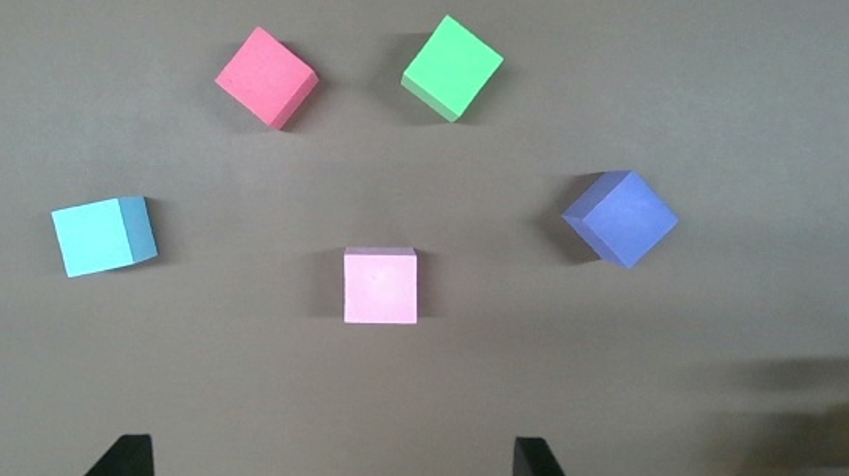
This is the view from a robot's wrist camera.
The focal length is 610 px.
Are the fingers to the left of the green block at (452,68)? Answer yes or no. yes
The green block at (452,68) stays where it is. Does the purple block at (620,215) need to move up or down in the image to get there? up
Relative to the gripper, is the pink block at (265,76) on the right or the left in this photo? left
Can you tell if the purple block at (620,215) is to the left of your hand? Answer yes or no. no
